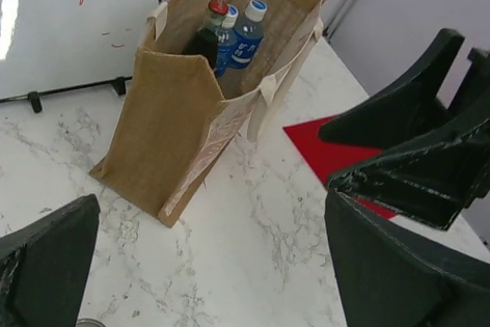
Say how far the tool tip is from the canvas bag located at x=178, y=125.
344 millimeters
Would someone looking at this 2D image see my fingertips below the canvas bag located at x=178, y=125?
yes
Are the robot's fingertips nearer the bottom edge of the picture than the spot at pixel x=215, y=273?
no
